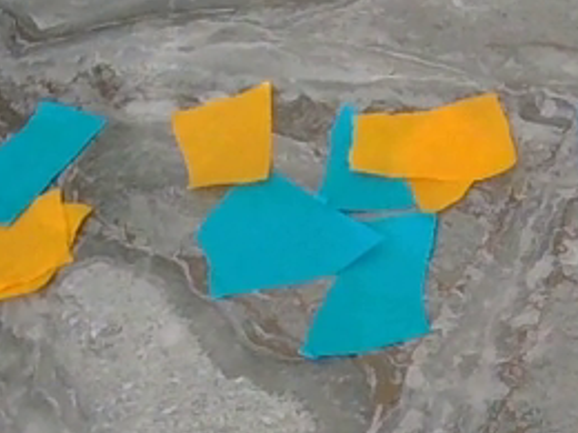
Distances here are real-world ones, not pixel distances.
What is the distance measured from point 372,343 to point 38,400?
13.9cm

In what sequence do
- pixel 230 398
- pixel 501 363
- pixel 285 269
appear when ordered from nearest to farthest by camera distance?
pixel 501 363
pixel 230 398
pixel 285 269

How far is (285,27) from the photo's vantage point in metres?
0.473

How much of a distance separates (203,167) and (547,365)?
192mm

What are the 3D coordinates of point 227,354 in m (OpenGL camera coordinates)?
(-0.024, -0.056, -0.358)

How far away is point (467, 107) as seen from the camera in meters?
0.402

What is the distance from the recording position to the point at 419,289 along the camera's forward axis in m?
0.351

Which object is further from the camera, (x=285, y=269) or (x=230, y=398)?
(x=285, y=269)

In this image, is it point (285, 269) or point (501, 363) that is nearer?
point (501, 363)

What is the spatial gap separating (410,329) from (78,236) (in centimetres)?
16.8

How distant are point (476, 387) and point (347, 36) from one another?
0.214 meters

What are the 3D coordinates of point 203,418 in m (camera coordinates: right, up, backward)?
(-0.033, -0.079, -0.343)

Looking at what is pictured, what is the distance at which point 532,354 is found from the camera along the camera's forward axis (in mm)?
320

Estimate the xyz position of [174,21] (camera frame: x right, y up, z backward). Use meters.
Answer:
(-0.061, 0.108, -0.501)

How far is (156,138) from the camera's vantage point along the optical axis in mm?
447

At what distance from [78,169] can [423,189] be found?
17.5 centimetres

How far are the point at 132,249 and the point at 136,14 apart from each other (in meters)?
0.168

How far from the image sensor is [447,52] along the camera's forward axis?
16.97 inches

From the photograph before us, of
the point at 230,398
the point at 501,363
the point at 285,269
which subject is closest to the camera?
the point at 501,363

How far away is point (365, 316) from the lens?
0.350 metres

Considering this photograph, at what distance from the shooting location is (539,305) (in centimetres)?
33.1

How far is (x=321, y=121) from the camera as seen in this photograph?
42.5 cm
